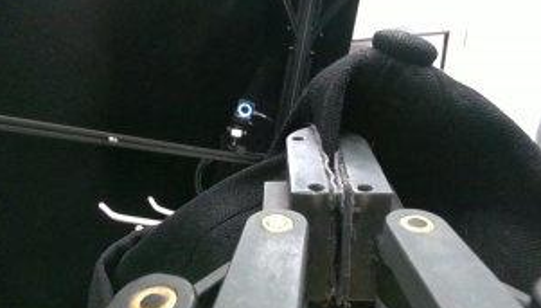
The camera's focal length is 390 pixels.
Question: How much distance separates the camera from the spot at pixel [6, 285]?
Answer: The range from the camera to the spot at pixel [6, 285] is 3.8ft.

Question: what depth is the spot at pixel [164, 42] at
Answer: Seen from the camera, the spot at pixel [164, 42] lies at a depth of 4.3ft.

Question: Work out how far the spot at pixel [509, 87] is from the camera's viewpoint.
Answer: From the viewpoint of this photo, the spot at pixel [509, 87] is 6.4ft away.

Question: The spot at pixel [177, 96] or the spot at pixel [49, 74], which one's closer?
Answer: Between the spot at pixel [49, 74] and the spot at pixel [177, 96], the lens is nearest to the spot at pixel [49, 74].

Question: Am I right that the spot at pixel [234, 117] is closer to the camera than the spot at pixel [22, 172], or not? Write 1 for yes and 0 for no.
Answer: 0

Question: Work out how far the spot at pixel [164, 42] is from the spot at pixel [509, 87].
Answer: Measured point to point, the spot at pixel [164, 42] and the spot at pixel [509, 87] are 5.6ft apart.

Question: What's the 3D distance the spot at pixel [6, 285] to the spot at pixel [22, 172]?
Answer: From the spot at pixel [6, 285] to the spot at pixel [22, 172] it is 1.1ft.

